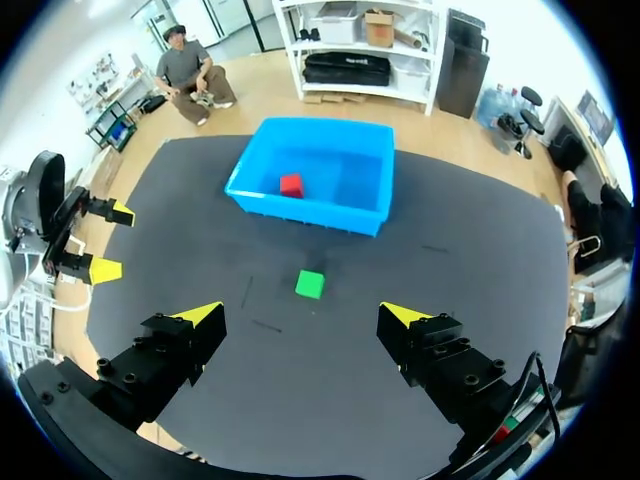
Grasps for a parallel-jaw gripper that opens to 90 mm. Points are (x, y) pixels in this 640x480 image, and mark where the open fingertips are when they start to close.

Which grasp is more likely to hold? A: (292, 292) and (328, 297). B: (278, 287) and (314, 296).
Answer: A

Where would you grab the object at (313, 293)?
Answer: [[293, 283], [331, 289]]

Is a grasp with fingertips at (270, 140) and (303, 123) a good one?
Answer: No

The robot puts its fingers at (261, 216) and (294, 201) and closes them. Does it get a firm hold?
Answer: No

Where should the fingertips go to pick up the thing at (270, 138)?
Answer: [[271, 224], [284, 193]]

